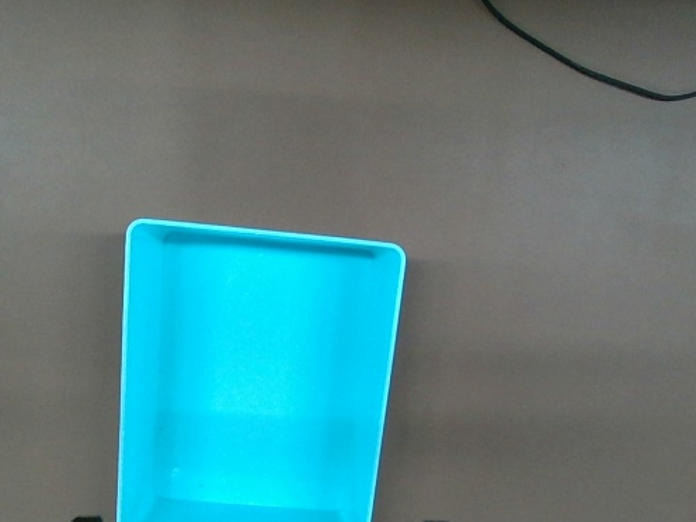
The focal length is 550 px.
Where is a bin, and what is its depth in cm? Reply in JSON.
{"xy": [379, 403], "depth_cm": 49.0}
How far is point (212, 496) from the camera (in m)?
0.609
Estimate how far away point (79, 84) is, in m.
0.526
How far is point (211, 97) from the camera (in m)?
0.532
